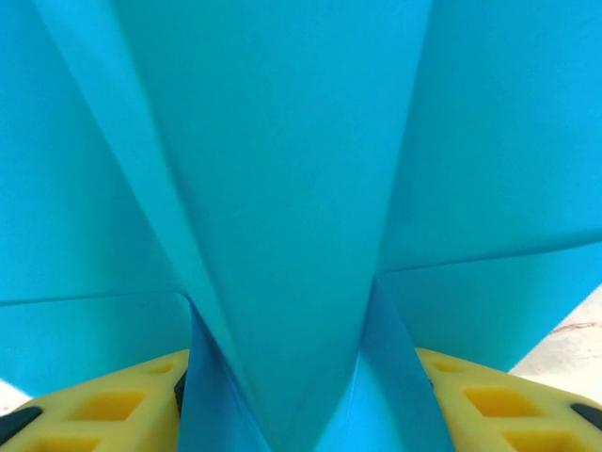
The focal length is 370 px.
What's the camera depth reading for the spot at (482, 250)?
Options: 3.2 inches | 5.2 inches
3.2 inches
How far is it from the spot at (65, 217) over to the spot at (359, 307)?
Options: 0.7 inches | 1.7 inches | 2.6 inches | 1.1 inches
2.6 inches
Say whether the spot at (47, 108) is located less than 4 inches from the camera that shot this.
Options: No | Yes
Yes
Does the gap between the lens and the spot at (370, 188) exceed 1 inch?
Options: Yes | No
Yes
how far the spot at (482, 250) from the spot at (47, 108)
Options: 3.6 inches | 2.0 inches
3.6 inches
